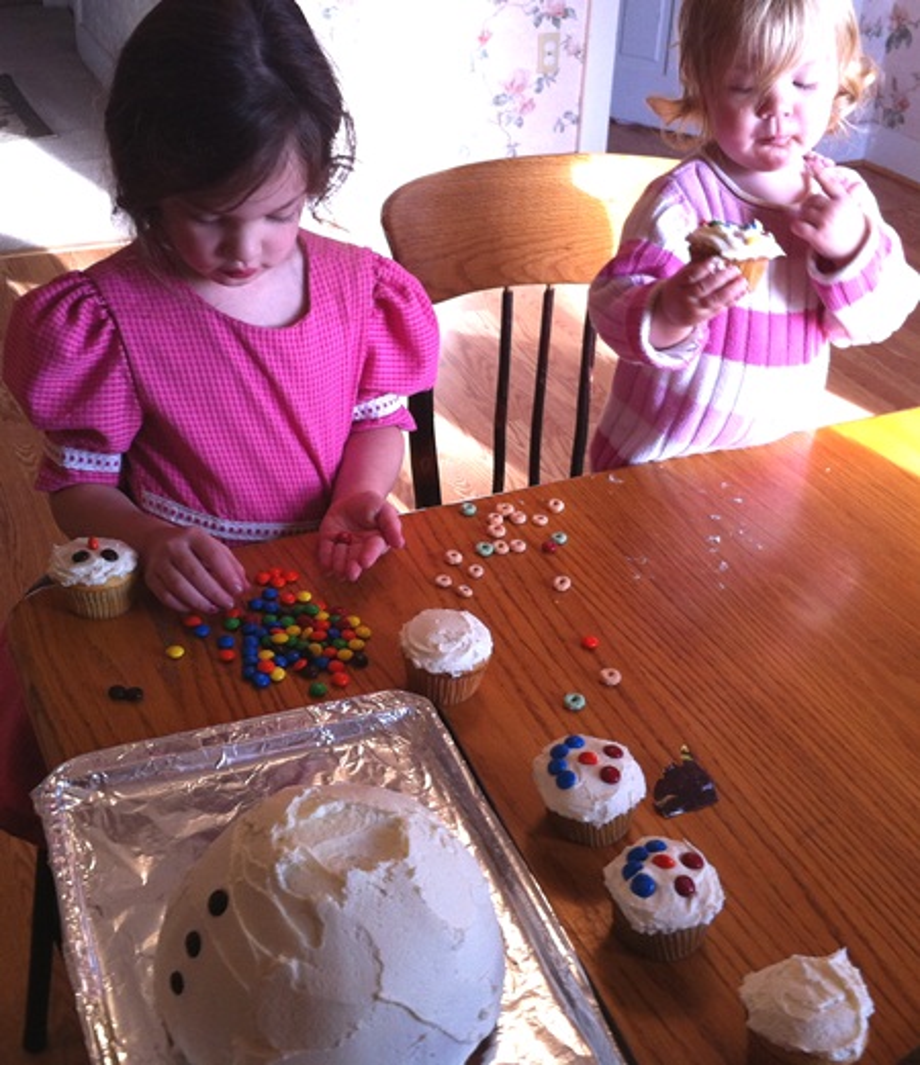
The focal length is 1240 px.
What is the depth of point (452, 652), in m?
0.894
